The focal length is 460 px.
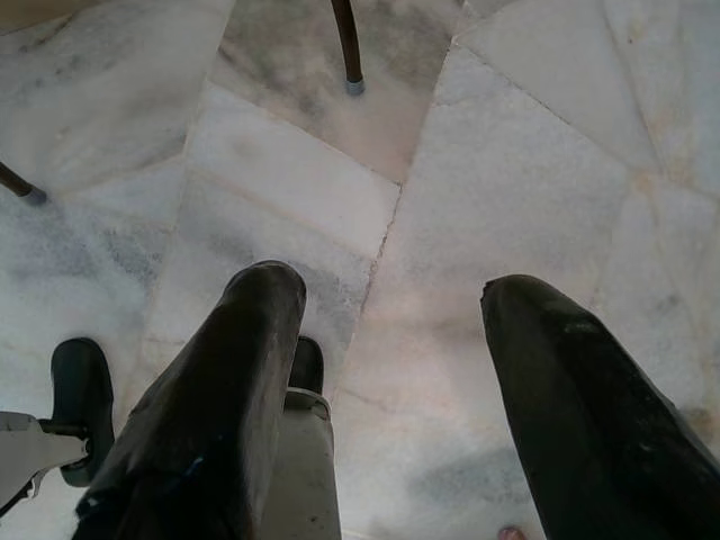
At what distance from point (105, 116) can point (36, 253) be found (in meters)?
0.217

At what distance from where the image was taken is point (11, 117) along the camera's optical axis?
634mm

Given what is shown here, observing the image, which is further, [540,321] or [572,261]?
[572,261]

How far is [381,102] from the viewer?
666 mm

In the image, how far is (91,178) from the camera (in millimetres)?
636

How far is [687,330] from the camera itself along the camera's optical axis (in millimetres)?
694

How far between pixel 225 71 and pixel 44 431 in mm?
517

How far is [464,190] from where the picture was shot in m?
0.671

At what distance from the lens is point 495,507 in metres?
0.663

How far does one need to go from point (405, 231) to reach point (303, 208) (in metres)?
0.153

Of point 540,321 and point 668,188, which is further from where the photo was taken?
point 668,188

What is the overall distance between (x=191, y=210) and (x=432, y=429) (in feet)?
1.550

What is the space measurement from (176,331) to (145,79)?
36.6 centimetres

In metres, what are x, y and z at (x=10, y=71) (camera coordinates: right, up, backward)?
(-0.494, 0.270, -0.635)

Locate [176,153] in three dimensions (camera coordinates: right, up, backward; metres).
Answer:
(-0.263, 0.156, -0.645)

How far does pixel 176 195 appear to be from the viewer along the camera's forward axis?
64.2 cm

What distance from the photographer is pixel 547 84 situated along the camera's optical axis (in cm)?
68.7

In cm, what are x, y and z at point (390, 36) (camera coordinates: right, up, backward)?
(4.8, 33.8, -67.0)

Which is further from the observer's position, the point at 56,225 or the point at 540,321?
the point at 56,225

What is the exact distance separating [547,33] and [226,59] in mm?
489

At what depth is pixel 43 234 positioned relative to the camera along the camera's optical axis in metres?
0.628
